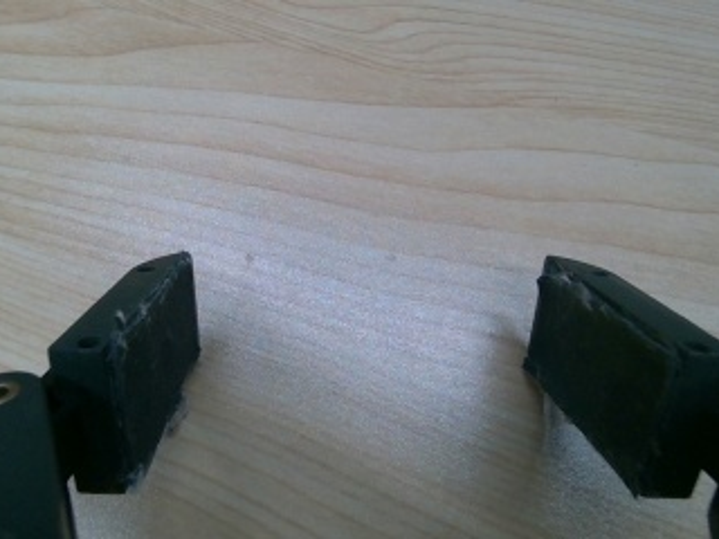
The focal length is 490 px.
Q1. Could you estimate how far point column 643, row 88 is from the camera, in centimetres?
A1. 14.7 centimetres

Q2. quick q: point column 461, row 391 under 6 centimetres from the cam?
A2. No

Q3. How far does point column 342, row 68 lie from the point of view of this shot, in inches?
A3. 5.7 inches

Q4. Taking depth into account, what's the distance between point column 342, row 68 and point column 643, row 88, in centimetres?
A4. 8.8 centimetres

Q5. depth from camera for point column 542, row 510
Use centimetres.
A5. 9.2 centimetres

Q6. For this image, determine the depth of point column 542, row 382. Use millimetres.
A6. 99 millimetres

